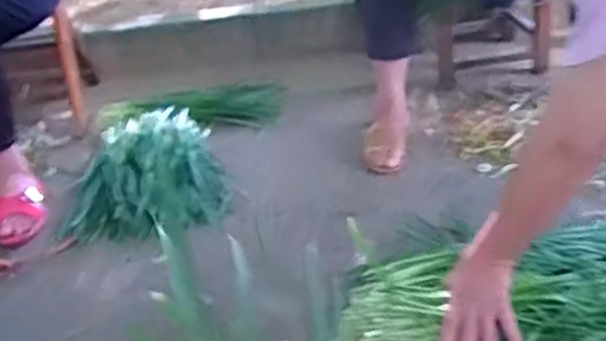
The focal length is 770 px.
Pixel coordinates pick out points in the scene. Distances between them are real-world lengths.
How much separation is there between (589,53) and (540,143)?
6.02 inches

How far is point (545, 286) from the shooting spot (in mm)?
1103

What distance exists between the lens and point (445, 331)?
107.7 cm

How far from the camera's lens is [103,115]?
185.9 cm

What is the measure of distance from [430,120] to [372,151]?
0.868 feet

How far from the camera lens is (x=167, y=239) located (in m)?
1.46

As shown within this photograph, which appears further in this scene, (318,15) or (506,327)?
(318,15)

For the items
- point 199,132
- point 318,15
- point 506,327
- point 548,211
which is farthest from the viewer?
point 318,15

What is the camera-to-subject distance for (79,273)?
142.8 cm

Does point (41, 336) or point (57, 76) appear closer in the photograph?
point (41, 336)

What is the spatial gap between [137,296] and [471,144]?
2.495 feet

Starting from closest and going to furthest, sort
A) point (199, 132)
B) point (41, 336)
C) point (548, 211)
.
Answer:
point (548, 211) → point (41, 336) → point (199, 132)

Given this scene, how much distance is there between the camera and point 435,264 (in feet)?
4.06

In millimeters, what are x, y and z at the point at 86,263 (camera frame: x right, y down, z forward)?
(-401, 173, 1441)

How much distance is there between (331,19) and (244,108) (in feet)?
1.69

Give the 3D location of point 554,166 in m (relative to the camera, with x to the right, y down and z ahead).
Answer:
(0.307, -0.005, 0.933)

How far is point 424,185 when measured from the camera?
1543 millimetres

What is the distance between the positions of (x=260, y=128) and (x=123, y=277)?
0.67m

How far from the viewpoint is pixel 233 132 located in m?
1.88

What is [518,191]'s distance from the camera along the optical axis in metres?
0.97

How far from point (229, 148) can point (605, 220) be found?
88.6 cm

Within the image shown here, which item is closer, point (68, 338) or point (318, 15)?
point (68, 338)

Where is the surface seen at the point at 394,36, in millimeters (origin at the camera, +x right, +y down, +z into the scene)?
(194, -284, 1632)
